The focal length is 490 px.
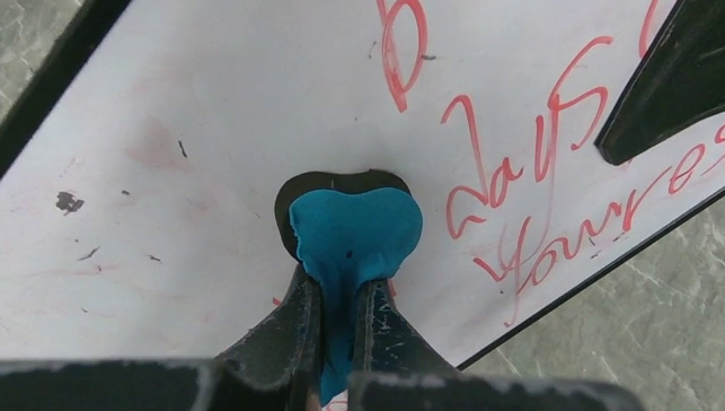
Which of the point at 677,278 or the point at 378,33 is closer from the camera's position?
the point at 378,33

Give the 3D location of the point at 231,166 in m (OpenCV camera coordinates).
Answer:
(-0.032, -0.010, 0.121)

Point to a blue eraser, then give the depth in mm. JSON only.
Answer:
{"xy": [351, 234], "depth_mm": 124}

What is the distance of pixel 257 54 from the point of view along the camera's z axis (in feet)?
0.35

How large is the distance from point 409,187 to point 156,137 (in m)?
0.07

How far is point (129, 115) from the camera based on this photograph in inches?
4.22

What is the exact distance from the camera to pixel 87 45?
96 millimetres

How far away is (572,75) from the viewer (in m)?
0.13

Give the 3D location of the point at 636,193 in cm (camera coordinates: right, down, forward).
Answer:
(10.2, -0.4, 17.9)

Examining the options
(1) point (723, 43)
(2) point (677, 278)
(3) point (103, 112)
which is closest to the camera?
(3) point (103, 112)

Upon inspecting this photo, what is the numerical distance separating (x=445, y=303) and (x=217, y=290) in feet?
0.27

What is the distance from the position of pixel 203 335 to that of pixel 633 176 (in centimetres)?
15.8

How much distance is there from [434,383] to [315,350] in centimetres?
5.5

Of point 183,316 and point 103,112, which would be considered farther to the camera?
point 183,316

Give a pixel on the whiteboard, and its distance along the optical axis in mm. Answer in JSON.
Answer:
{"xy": [210, 93], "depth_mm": 108}

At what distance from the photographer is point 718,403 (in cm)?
28.7

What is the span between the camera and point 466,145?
0.440 feet

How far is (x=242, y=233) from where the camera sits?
0.14 m

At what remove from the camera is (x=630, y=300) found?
0.30m
